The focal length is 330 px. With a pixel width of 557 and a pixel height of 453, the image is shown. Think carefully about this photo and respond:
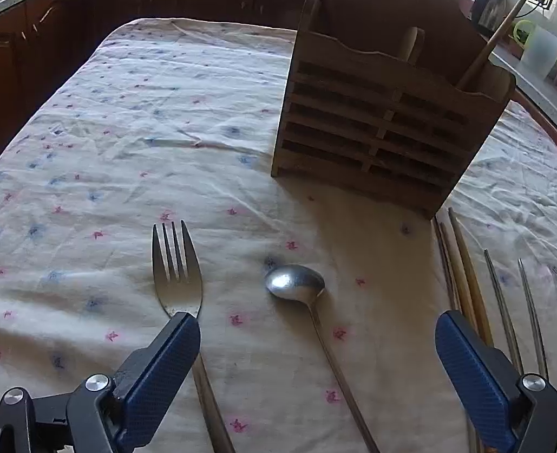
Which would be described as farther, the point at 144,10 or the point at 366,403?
the point at 144,10

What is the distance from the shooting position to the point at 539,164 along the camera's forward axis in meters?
0.39

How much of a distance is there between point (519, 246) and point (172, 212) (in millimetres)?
306

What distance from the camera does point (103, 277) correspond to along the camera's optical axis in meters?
0.18

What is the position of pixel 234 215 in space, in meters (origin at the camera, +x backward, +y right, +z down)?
(-0.226, -0.030, -0.007)

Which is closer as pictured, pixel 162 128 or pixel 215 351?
pixel 215 351

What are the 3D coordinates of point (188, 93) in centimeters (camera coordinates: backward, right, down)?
(-32.5, -9.8, -13.9)

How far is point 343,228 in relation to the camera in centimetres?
23.6

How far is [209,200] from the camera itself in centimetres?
23.2

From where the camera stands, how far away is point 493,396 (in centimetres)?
6.3

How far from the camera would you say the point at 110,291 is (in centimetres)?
17.4

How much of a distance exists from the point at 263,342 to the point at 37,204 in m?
0.19

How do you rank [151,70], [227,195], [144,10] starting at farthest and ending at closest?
[144,10] > [151,70] > [227,195]

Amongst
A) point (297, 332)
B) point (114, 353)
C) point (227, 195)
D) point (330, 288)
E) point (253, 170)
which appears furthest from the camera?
point (253, 170)

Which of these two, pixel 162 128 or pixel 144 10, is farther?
pixel 144 10

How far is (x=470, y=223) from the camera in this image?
268mm

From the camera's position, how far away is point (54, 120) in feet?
0.88

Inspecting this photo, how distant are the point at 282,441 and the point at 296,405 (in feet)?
0.07

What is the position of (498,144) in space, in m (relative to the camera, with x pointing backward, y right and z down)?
(-0.397, 0.314, -0.120)

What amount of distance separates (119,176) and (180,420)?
0.18m

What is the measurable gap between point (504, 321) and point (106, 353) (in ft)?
0.87

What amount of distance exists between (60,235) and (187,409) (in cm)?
13.8

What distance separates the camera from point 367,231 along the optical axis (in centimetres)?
23.8
